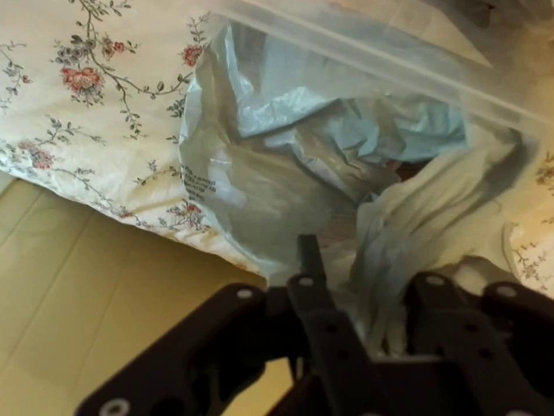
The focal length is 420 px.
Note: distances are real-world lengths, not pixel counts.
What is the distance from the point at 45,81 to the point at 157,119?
113 millimetres

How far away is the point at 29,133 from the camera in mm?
459

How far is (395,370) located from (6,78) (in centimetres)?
46.9

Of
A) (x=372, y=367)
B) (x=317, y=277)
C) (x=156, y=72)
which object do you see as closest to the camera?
(x=372, y=367)

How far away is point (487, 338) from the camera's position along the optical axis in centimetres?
9.5

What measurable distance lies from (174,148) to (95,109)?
8.9cm

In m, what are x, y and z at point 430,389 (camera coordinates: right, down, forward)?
(0.032, 0.038, 0.088)

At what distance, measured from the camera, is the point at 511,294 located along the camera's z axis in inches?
4.70

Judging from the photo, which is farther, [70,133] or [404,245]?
[70,133]

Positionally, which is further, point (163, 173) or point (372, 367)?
point (163, 173)

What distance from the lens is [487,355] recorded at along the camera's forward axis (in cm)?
9.0

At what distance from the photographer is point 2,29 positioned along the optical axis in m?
0.387

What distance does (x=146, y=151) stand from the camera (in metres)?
0.464

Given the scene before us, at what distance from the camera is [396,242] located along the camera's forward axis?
5.60 inches

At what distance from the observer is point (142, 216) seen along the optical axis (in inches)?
20.68

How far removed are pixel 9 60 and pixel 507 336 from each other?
18.41 inches

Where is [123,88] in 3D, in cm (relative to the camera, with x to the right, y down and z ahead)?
(-15.3, -11.9, 42.2)

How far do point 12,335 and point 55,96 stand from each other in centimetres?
25.7

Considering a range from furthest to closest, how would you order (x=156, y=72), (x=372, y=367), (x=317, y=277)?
(x=156, y=72)
(x=317, y=277)
(x=372, y=367)

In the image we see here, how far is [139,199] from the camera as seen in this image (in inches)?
19.89

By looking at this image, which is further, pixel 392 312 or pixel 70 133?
pixel 70 133

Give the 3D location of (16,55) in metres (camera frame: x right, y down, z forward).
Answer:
(-0.249, -0.146, 0.403)

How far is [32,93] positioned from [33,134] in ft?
0.168
